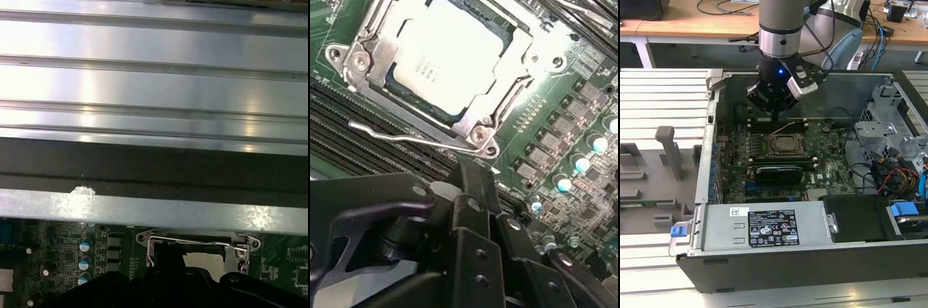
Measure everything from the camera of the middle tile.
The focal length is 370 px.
**Which is at less depth: the motherboard @ (594,155) or the cpu @ (445,56)? Answer in a sentence.**
In the comparison between the motherboard @ (594,155) and the cpu @ (445,56), the closer to the camera is the cpu.

**What gripper opening do I need for the cpu @ (445,56)? Use metres. Round it. Tell me briefly.**
Edge to edge, the cpu @ (445,56) spans 0.05 m.

